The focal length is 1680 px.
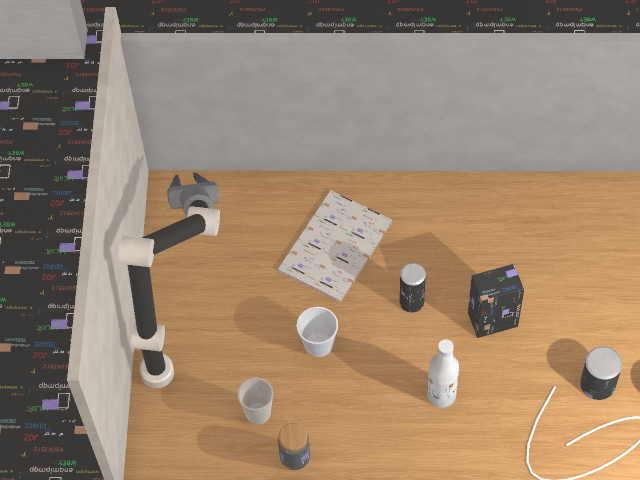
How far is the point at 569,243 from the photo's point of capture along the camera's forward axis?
3691 mm

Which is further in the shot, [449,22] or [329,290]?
[449,22]

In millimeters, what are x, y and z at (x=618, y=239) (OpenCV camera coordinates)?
(654, -1, 3692)

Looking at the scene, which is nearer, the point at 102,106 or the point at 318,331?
the point at 102,106

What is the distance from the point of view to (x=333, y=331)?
3.549 m

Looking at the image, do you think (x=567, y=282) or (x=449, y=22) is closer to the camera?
(x=567, y=282)

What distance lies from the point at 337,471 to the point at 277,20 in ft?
6.244

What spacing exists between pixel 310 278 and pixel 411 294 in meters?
0.244

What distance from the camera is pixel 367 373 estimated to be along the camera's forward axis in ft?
11.646

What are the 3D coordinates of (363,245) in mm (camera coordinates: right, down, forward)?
(95, 12, 3691)

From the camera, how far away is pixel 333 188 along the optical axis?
3776 mm

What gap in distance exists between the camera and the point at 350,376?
11.639ft

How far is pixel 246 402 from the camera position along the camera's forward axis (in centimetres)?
349.0

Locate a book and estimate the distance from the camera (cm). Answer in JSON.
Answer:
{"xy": [335, 246], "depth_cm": 369.2}

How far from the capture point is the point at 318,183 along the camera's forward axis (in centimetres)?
378.4

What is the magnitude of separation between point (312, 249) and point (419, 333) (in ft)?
1.003

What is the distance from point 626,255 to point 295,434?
2.809 feet

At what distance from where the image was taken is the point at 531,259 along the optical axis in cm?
367.4
